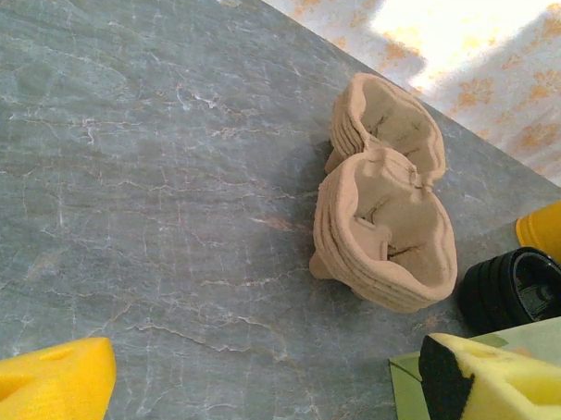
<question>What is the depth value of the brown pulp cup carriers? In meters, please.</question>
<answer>0.298</answer>
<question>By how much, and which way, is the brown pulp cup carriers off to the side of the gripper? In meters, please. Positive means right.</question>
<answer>0.098</answer>
